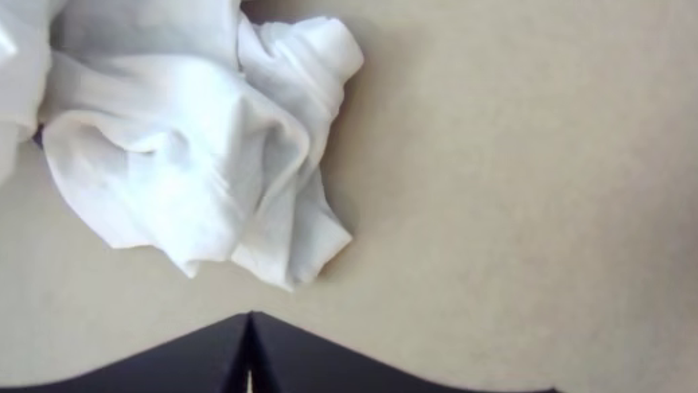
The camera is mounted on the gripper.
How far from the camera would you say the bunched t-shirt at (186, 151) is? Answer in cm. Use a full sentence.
The distance from the camera to the bunched t-shirt at (186, 151) is 18.3cm.
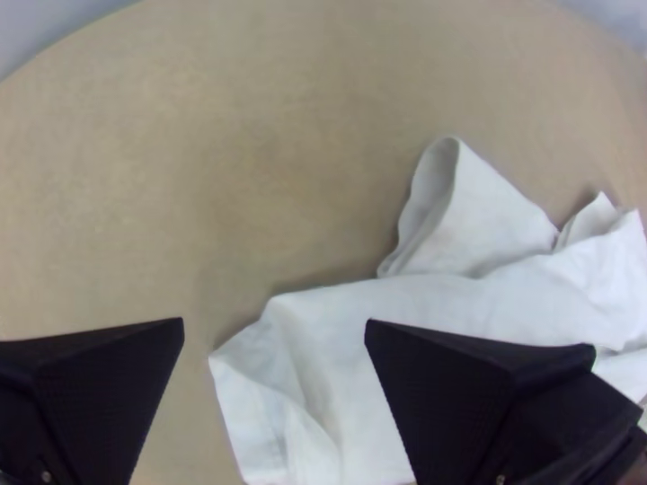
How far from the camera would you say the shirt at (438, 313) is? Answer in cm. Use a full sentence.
The distance from the camera to the shirt at (438, 313) is 16.7cm.
